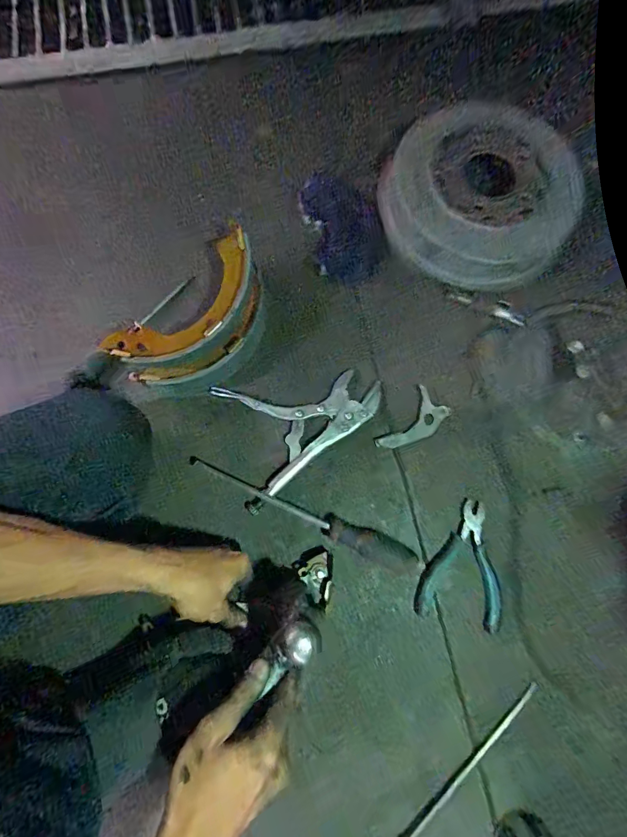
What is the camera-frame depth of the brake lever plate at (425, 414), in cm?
53.0
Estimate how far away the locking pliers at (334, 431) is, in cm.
52.5
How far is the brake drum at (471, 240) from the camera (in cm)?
55.0
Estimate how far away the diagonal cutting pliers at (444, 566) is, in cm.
49.2
